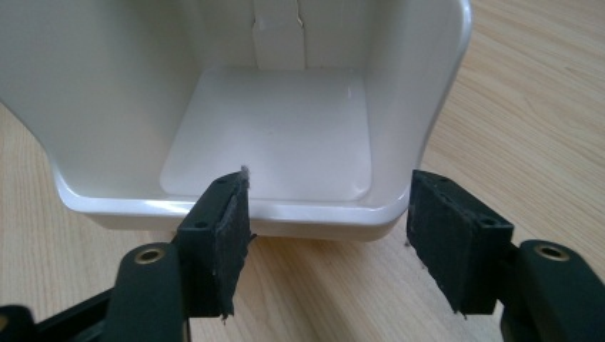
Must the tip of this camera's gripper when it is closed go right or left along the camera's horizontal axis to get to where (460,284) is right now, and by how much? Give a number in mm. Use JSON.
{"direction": "right", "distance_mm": 28}

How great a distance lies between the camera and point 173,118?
0.207 meters

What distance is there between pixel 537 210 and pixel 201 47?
24.2cm

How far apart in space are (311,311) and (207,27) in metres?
0.200

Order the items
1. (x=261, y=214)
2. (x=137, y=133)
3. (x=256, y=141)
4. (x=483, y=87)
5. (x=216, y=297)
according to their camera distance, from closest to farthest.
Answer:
1. (x=216, y=297)
2. (x=261, y=214)
3. (x=137, y=133)
4. (x=256, y=141)
5. (x=483, y=87)

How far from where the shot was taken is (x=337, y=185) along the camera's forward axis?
183 millimetres

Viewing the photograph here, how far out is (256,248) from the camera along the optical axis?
0.160 metres

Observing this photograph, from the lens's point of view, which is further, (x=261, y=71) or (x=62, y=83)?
(x=261, y=71)

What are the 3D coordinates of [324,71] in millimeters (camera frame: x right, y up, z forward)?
(17, 76, 238)

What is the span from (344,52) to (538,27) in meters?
0.213

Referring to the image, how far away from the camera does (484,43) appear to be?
0.281 meters

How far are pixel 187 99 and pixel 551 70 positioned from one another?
289mm

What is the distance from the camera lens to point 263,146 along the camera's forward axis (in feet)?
0.662

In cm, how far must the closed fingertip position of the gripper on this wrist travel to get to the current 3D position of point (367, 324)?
6.8

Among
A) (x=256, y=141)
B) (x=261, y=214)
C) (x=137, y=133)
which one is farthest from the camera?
(x=256, y=141)

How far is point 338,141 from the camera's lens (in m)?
0.201

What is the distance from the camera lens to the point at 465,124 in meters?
0.214

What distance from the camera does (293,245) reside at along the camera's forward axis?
160 mm

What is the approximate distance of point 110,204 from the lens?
0.105m

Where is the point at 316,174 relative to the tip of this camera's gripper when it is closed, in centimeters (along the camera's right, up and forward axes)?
(0.0, 0.4, 7.6)

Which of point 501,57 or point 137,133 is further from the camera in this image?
point 501,57

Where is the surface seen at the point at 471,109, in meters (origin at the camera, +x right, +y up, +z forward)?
(0.123, 0.045, 0.224)

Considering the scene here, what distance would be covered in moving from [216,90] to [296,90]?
0.060 m

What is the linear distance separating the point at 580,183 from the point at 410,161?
0.469 feet

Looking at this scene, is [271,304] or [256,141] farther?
[256,141]

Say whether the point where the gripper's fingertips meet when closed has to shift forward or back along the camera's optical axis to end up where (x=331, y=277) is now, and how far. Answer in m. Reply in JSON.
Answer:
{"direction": "forward", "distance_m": 0.037}

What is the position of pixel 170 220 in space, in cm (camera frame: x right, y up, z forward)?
(-4.5, -1.7, 10.7)
